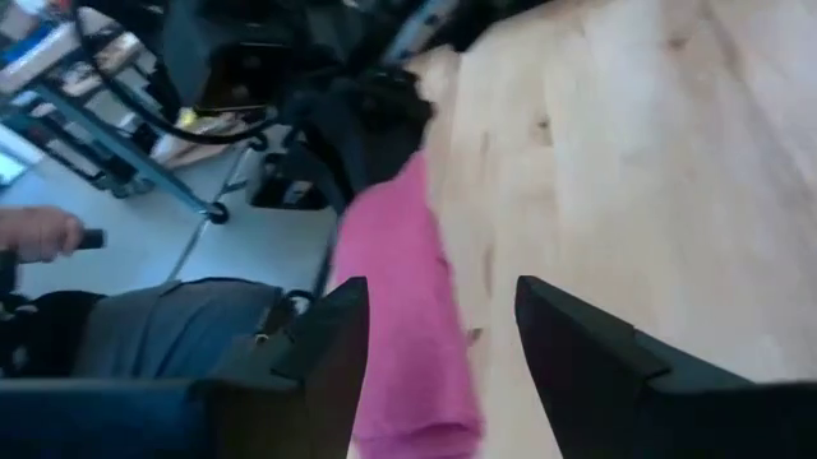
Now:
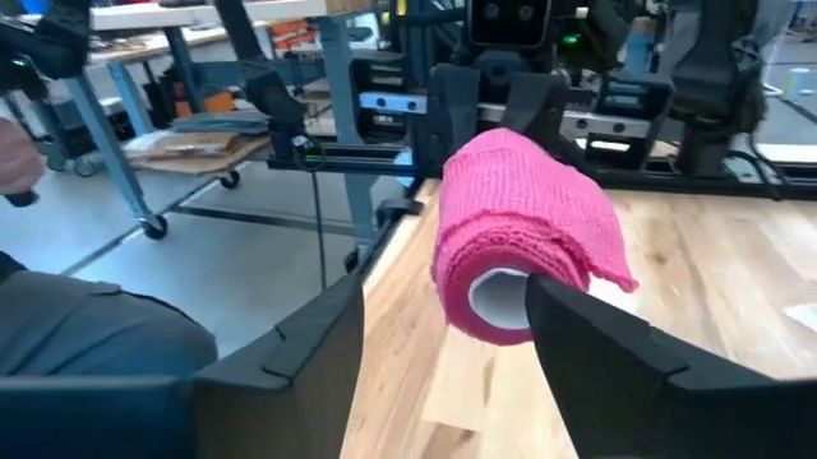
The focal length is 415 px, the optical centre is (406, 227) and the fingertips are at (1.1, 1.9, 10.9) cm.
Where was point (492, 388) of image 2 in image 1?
[493, 274]
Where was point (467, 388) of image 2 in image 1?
[469, 280]
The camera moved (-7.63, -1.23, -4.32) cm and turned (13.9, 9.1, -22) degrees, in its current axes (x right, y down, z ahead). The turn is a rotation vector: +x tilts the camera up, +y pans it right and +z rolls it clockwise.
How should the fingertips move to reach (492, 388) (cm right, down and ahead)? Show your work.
In image 1: (493, 274)
Lens distortion: small
Corrected for the turn = (493, 274) rotated by (-13.9, -9.1, 22) degrees = (386, 396)
Disparity in x = 386 - 492 = -106 px
Pixels from centre = 386 - 406 = -20 px
Depth = (focal length · move right - pixels from centre · move ahead) / disparity = (415 · (-7.63) - (-20) · (-4.32)) / (-106) = (-3166.45 - 86.4) / (-106) = -3252.85 / (-106) = 30.7 cm
Right of the camera ≈ 6.4 cm
Down from the camera ≈ 12.1 cm
From the fingertips = (right, down, depth) - fingertips = (6.4, 12.1, 30.7) - (1.1, 1.9, 10.9) = (5.3, 10.2, 19.8) cm
Between the fingers? no
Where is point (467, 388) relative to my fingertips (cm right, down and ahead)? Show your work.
In image 1: (469, 280)
Lens distortion: small
Corrected for the turn = (469, 280) rotated by (-13.9, -9.1, 22) degrees = (360, 393)
Disparity in x = 360 - 467 = -107 px
Pixels from centre = 360 - 406 = -46 px
Depth = (focal length · move right - pixels from centre · move ahead) / disparity = (415 · (-7.63) - (-46) · (-4.32)) / (-107) = (-3166.45 - 198.72) / (-107) = -3365.17 / (-107) = 31.5 cm
Right of the camera = (x - centre x) · depth / focal length = (467 - 406) · 31.5 / 415 = 4.6 cm
Down from the camera = (y - centre y) · depth / focal length = (388 - 227) · 31.5 / 415 = 12.2 cm
From the fingertips = (right, down, depth) - fingertips = (4.6, 12.2, 31.5) - (1.1, 1.9, 10.9) = (3.5, 10.3, 20.6) cm
Between the fingers? no
